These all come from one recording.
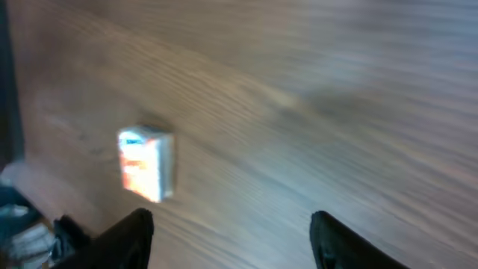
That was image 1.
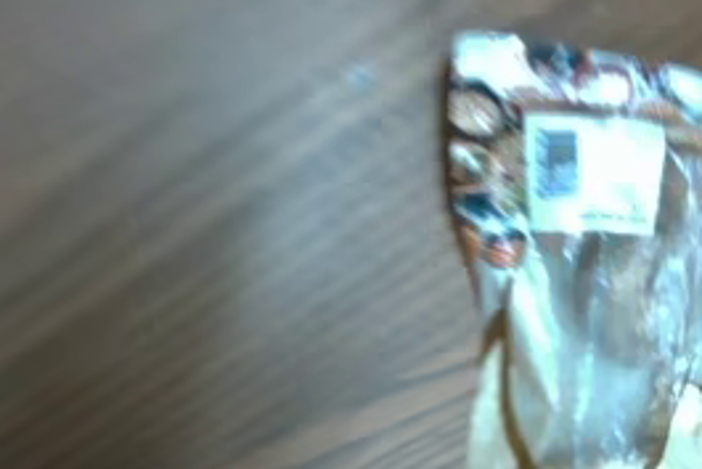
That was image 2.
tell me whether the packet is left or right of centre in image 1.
left
